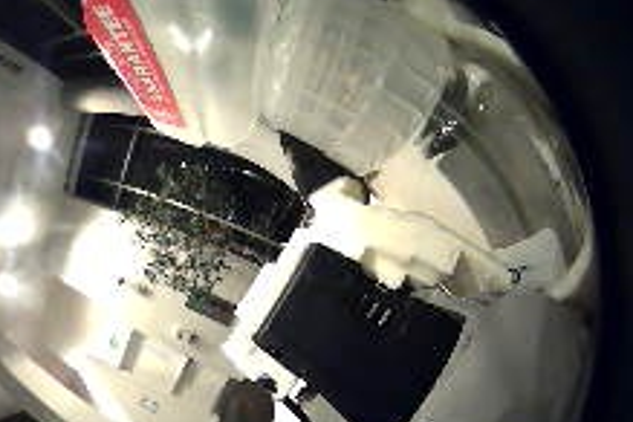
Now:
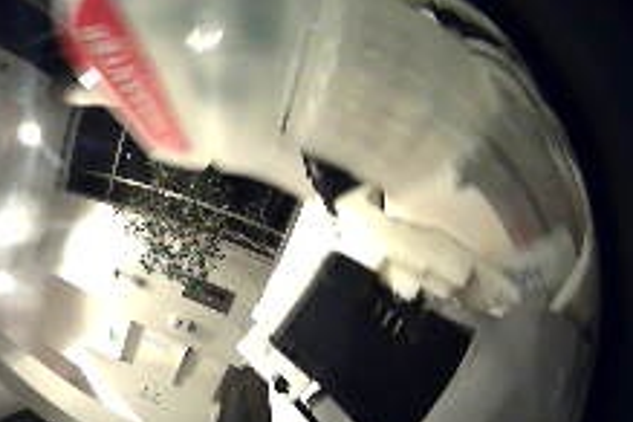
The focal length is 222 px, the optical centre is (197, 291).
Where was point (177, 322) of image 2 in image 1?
[179, 332]
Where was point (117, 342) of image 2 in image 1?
[117, 350]
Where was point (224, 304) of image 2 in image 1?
[226, 316]
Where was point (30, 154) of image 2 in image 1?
[39, 158]
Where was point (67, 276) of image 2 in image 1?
[71, 281]
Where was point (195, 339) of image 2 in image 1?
[196, 350]
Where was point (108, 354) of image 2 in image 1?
[108, 361]
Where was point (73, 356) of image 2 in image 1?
[73, 362]
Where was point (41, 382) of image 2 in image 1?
[40, 387]
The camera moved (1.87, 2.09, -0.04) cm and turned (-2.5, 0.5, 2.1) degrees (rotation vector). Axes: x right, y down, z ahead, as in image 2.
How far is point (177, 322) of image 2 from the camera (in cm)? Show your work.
Match in image 1: (179, 332)
Lens distortion: small
With the camera's turn undone = (179, 332) rotated by (2.5, -0.5, -2.1) degrees = (179, 323)
Parallax in x = 179 - 177 = 2 px, too small to triangulate
Estimated depth ≈ 333.4 cm
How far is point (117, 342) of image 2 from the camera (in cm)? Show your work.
Match in image 1: (117, 350)
Lens distortion: small
With the camera's turn undone = (117, 350) rotated by (2.5, -0.5, -2.1) degrees = (118, 343)
Parallax in x = 118 - 117 = 1 px, too small to triangulate
Estimated depth ≈ 382.6 cm
